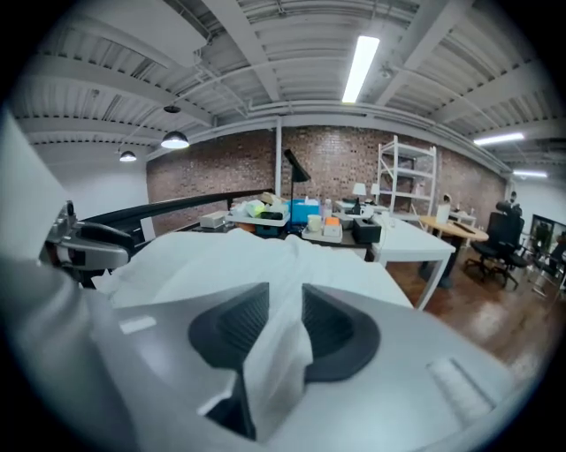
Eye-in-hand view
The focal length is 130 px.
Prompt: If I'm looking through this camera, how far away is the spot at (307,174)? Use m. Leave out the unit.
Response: 0.85

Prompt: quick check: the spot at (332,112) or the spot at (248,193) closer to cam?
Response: spot at (248,193)

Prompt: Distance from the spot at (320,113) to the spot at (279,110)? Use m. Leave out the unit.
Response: 0.87

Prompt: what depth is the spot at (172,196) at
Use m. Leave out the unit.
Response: 3.73

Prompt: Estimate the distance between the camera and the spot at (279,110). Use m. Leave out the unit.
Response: 2.17

